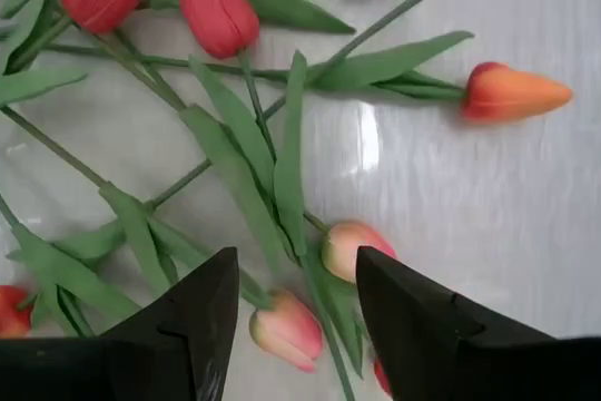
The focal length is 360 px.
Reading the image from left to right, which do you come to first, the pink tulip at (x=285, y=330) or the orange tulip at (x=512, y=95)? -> the pink tulip
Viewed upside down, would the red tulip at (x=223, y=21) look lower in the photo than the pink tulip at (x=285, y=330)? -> yes
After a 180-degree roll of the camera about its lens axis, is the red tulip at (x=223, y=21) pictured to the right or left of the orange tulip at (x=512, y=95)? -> right
